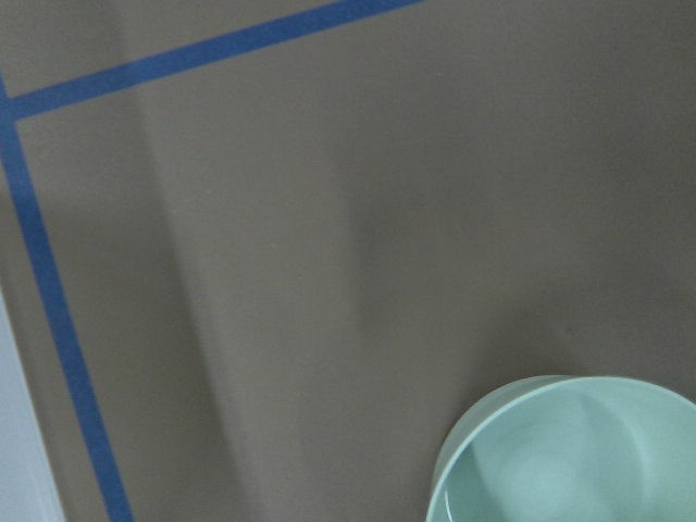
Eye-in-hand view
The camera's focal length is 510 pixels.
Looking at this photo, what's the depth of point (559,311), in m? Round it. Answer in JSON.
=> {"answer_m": 0.21}
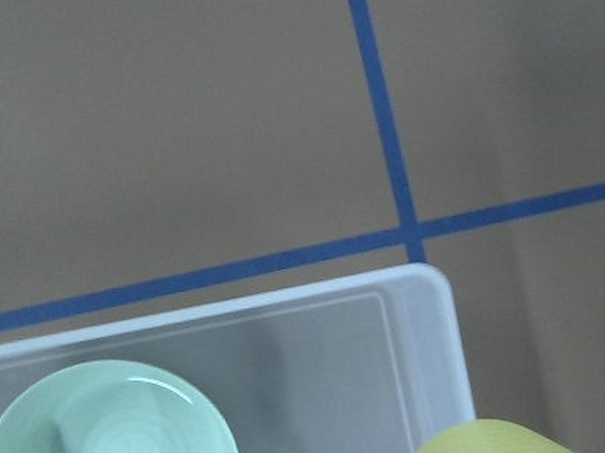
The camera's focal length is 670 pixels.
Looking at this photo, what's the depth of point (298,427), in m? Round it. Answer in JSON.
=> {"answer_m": 0.37}
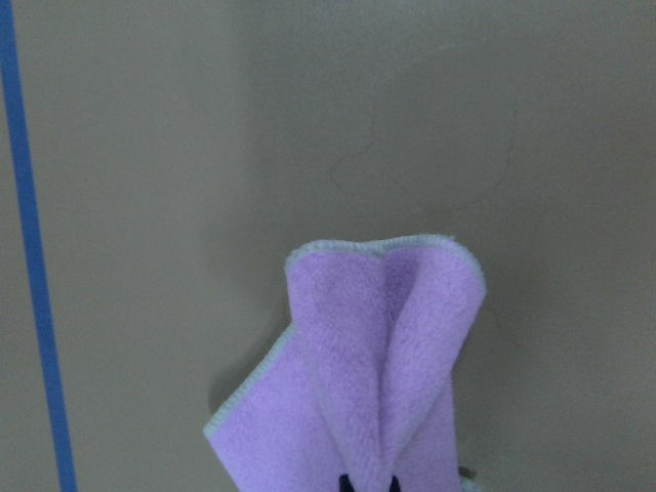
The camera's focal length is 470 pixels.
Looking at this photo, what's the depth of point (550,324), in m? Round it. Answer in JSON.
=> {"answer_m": 0.21}
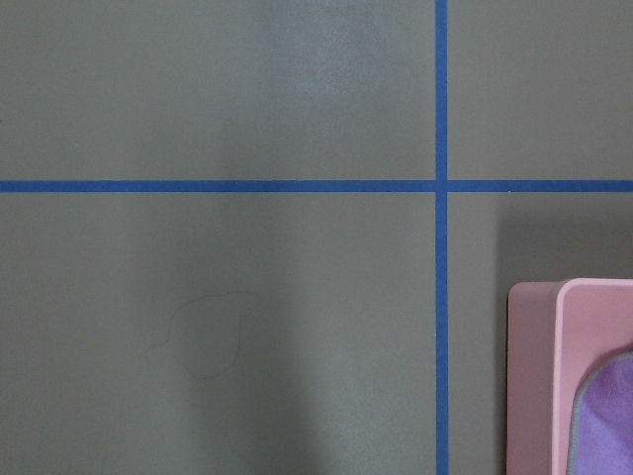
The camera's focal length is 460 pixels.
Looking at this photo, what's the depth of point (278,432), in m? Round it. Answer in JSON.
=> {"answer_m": 0.38}
